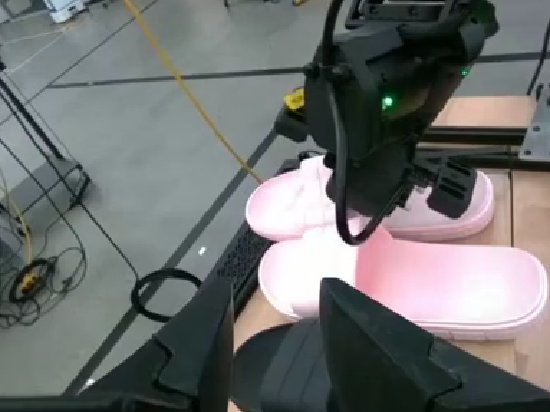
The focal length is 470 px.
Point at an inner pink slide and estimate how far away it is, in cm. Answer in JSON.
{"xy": [467, 289], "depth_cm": 37.3}
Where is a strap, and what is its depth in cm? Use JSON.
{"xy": [295, 381], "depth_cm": 33.7}
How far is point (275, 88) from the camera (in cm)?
285.5
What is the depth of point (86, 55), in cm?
490.7
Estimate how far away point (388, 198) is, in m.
0.360
